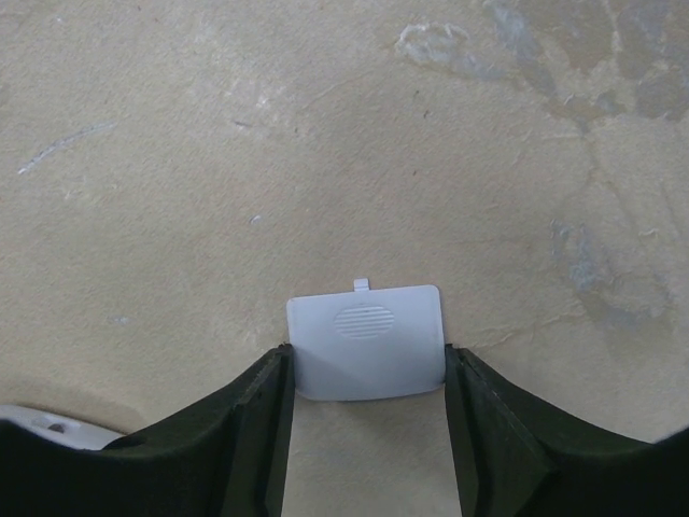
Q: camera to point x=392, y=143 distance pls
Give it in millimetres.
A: 144
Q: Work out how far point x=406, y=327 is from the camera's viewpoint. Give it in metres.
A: 0.147
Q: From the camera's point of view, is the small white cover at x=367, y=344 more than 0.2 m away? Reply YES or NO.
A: NO
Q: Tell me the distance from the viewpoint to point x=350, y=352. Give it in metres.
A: 0.150
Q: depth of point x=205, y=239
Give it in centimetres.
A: 15.4
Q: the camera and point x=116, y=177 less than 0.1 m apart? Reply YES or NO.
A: NO
